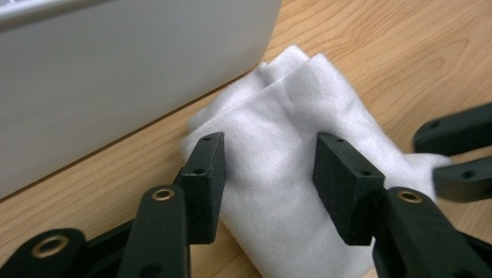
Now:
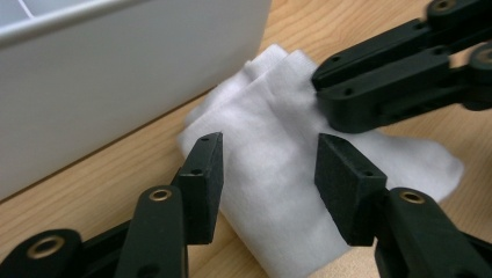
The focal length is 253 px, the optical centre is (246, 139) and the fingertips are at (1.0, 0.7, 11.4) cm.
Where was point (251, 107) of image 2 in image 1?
[265, 112]
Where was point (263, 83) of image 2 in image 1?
[281, 89]
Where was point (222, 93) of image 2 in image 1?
[233, 95]
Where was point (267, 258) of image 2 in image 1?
[266, 263]
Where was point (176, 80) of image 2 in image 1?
[179, 79]
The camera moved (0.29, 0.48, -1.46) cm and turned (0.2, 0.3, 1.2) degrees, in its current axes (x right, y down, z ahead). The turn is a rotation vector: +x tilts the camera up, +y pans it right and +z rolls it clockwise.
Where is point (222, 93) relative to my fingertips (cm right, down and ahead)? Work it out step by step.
In image 1: (233, 95)
Lens distortion: small
With the camera's turn undone = (233, 95) rotated by (-0.2, -0.3, -1.2) degrees = (231, 96)
Parallax in x = 231 − 222 = 9 px, too small to triangulate
Depth ≈ 18.6 cm
Right of the camera = (x − centre x) × depth / focal length = (222 − 246) × 18.6 / 253 = -1.8 cm
Down from the camera = (y − centre y) × depth / focal length = (93 − 139) × 18.6 / 253 = -3.4 cm
From the fingertips = (right, down, depth) − fingertips = (-1.8, -3.4, 18.6) − (1.0, 0.7, 11.4) = (-2.8, -4.1, 7.2) cm
If I closed now, would that point be between the fingertips? no
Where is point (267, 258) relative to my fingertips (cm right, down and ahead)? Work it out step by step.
In image 1: (266, 263)
Lens distortion: small
With the camera's turn undone = (266, 263) rotated by (-0.2, -0.3, -1.2) degrees = (267, 264)
Parallax in y = 264 − 258 = 6 px, too small to triangulate
Depth ≈ 15.9 cm
Right of the camera = (x − centre x) × depth / focal length = (267 − 246) × 15.9 / 253 = 1.3 cm
Down from the camera = (y − centre y) × depth / focal length = (258 − 139) × 15.9 / 253 = 7.5 cm
From the fingertips = (right, down, depth) − fingertips = (1.3, 7.5, 15.9) − (1.0, 0.7, 11.4) = (0.3, 6.8, 4.5) cm
If I closed now, would that point be between the fingertips? no
